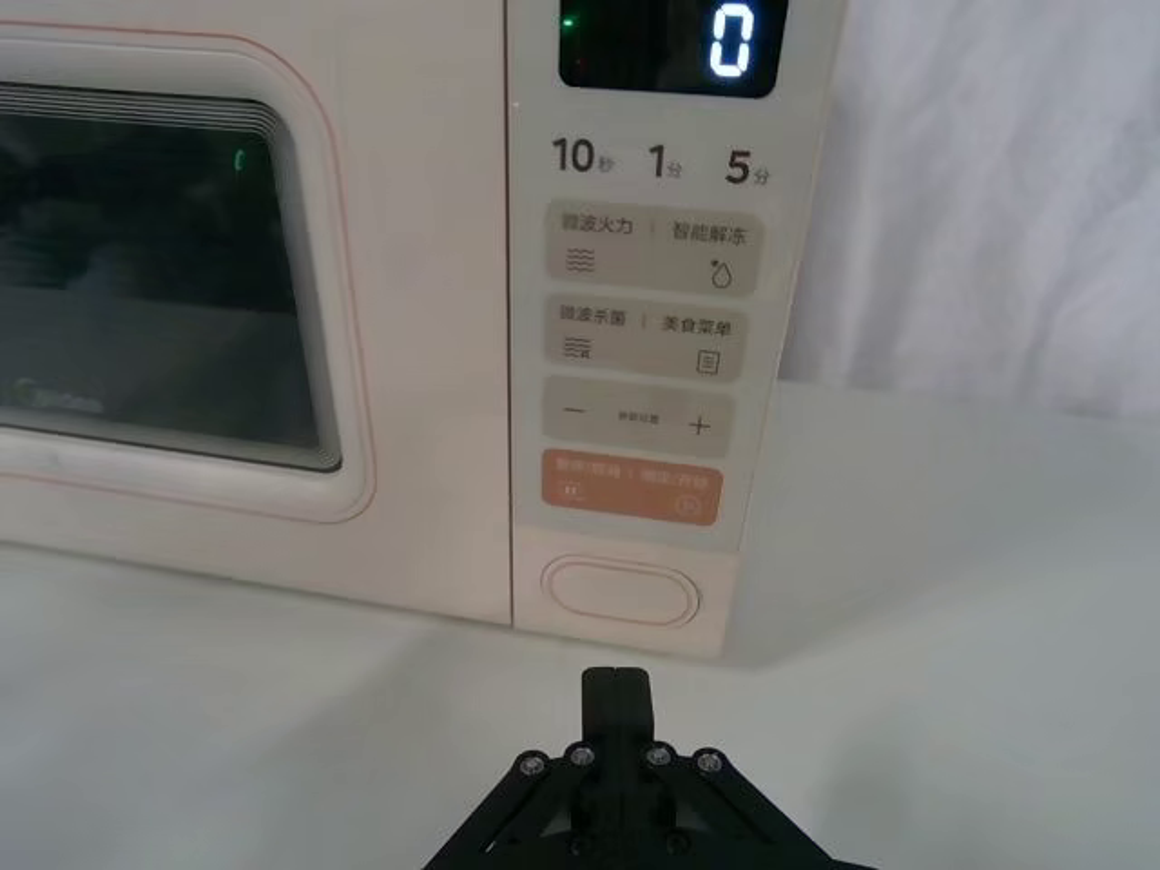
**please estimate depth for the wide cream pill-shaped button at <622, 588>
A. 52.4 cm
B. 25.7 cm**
B.

